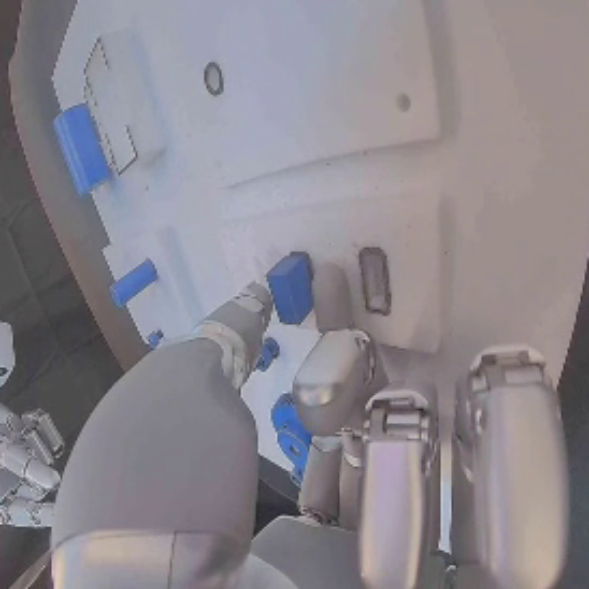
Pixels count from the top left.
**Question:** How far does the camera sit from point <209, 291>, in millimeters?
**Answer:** It's about 209 millimeters away.

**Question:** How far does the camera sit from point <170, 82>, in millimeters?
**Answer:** It's about 138 millimeters away.

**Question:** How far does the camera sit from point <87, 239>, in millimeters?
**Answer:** It's about 373 millimeters away.

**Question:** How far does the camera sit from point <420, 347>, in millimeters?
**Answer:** It's about 114 millimeters away.

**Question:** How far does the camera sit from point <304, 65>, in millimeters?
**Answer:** It's about 94 millimeters away.

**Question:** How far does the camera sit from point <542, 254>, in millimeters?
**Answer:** It's about 76 millimeters away.

